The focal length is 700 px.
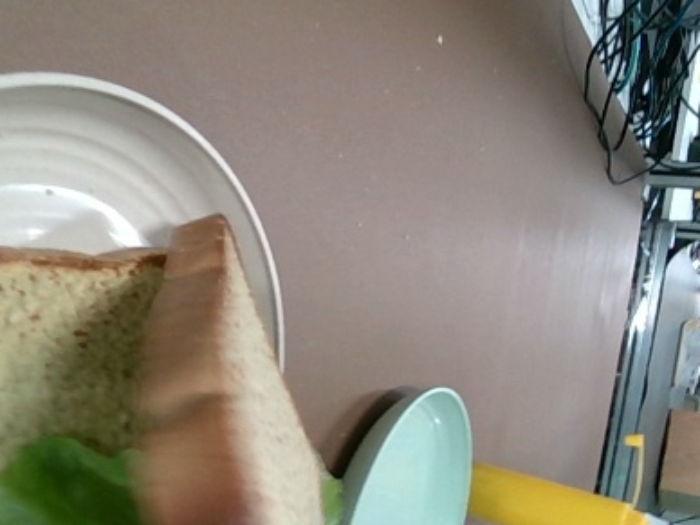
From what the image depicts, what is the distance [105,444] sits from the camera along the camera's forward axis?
0.21 metres

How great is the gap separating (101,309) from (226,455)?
8.6cm

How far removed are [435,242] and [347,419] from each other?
147mm

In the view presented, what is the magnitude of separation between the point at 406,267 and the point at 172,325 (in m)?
0.28

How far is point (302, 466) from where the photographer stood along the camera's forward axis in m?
0.18

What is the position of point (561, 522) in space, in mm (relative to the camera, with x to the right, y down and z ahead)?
(169, 207, 544)

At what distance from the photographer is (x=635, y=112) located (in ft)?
3.63

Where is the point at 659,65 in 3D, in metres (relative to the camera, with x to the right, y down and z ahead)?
(0.456, -0.287, 1.075)

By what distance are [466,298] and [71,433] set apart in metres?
0.40

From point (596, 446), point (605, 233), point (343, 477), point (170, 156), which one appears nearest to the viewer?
point (170, 156)

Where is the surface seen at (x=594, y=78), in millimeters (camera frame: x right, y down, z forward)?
(283, -211, 842)

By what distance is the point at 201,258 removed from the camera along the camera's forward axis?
207 mm

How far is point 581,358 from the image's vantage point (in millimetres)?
1004

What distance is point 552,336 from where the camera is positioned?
0.82 meters

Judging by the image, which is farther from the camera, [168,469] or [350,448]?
[350,448]

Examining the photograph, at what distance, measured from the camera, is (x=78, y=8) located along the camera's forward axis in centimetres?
21.9

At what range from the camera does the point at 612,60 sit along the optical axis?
903mm

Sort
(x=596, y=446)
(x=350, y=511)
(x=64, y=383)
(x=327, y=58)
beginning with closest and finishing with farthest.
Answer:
1. (x=64, y=383)
2. (x=327, y=58)
3. (x=350, y=511)
4. (x=596, y=446)

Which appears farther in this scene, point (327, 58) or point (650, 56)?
point (650, 56)

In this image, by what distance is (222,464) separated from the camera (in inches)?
5.44

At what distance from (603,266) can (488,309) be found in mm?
530

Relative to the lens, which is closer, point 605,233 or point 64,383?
point 64,383

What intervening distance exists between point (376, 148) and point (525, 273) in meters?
0.34
